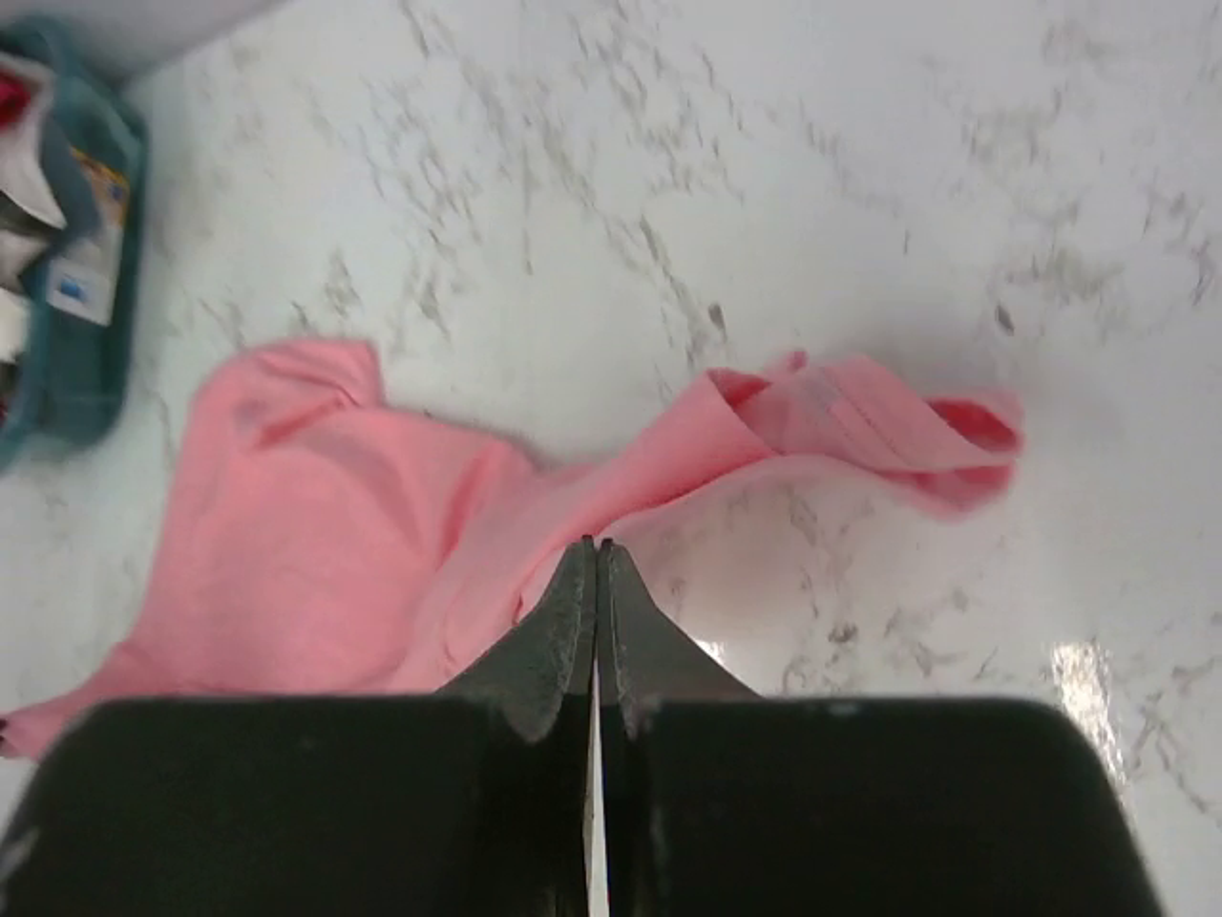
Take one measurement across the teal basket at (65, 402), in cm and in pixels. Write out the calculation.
True span ≈ 30.7 cm
Edges: (73, 50), (73, 449)
Apparent span = 449 - 50 = 399 px
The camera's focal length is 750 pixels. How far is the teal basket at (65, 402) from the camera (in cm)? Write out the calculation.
Distance from the camera = focal length * true span / apparent span = 750 * 30.7 / 399 = 57.7 cm
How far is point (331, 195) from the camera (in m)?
0.513
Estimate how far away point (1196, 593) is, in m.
0.273
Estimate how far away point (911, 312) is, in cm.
33.1
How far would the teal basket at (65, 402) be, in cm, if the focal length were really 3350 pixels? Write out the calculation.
Distance from the camera = focal length * true span / apparent span = 3350 * 30.7 / 399 = 257.8 cm
